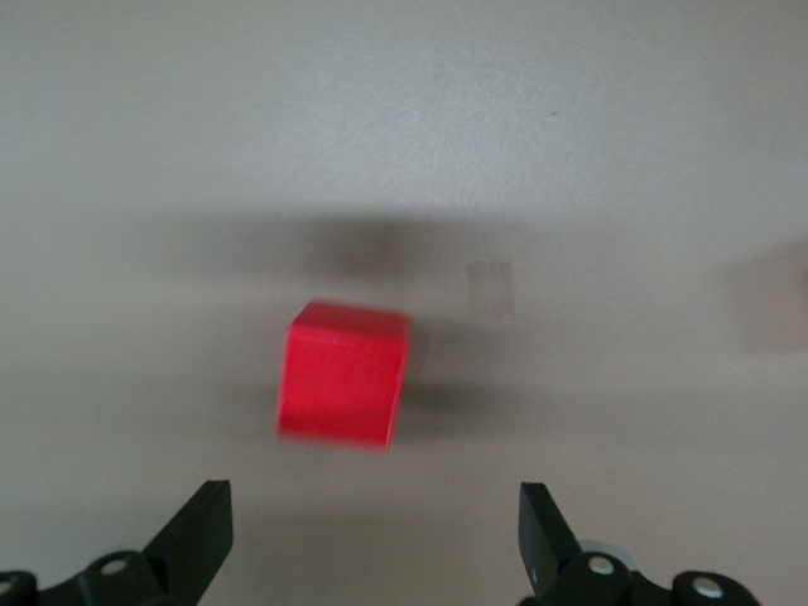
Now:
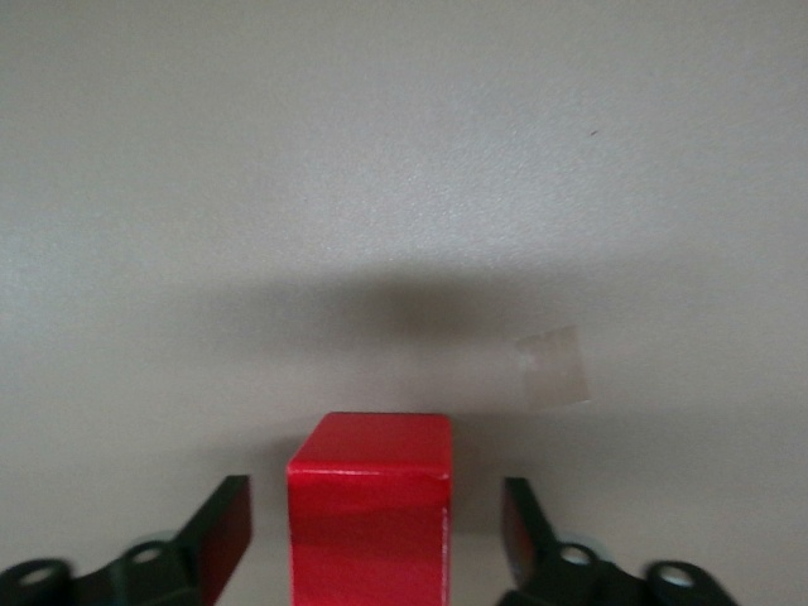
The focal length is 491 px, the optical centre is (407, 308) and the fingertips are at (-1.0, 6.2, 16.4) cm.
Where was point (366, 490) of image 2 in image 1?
[346, 346]
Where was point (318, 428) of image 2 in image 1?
[305, 309]
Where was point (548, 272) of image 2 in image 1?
[500, 216]
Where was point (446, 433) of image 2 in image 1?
[404, 324]
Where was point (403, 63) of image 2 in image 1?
[416, 24]
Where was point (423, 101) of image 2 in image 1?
[427, 60]
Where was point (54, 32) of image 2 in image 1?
out of view
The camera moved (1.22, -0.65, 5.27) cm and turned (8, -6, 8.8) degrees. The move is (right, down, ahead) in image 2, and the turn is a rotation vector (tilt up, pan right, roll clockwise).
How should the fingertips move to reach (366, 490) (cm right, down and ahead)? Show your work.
In image 1: (346, 346)
Lens distortion: small
With the camera's turn undone = (346, 346) rotated by (-8, 6, -8.8) degrees = (409, 421)
Parallax in y = 421 - 490 = -69 px
Pixels from centre = 421 - 308 = 113 px
Depth = (focal length * move down - pixels from centre * move ahead) / parallax = (491 * (-0.65) - 113 * 5.27) / (-69) = (-319.15 - 595.51) / (-69) = -914.66 / (-69) = 13.3 cm
Right of the camera = (x - centre x) * depth / focal length = (366 - 407) * 13.3 / 491 = -1.1 cm
Down from the camera = (y - centre y) * depth / focal length = (490 - 308) * 13.3 / 491 = 4.9 cm
Offset = (right, down, depth) - fingertips = (-1.1, 4.9, 13.3) - (-1.0, 6.2, 16.4) = (-0.1, -1.3, -3.1) cm
Between the fingers? maybe
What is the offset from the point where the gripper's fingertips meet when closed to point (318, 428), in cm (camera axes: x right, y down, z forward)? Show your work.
In image 1: (305, 309)
Lens distortion: small
With the camera's turn undone = (305, 309) rotated by (-8, 6, -8.8) degrees = (363, 389)
Parallax in x = 363 - 318 = 45 px
Pixels from centre = 363 - 407 = -44 px
Depth = (focal length * move right - pixels from centre * move ahead) / parallax = (491 * 1.22 - (-44) * 5.27) / 45 = (599.02 - (-231.88)) / 45 = 830.9 / 45 = 18.5 cm
Right of the camera = (x - centre x) * depth / focal length = (318 - 407) * 18.5 / 491 = -3.4 cm
Down from the camera = (y - centre y) * depth / focal length = (428 - 308) * 18.5 / 491 = 4.5 cm
Offset = (right, down, depth) - fingertips = (-3.4, 4.5, 18.5) - (-1.0, 6.2, 16.4) = (-2.4, -1.7, 2.1) cm
Between the fingers? no
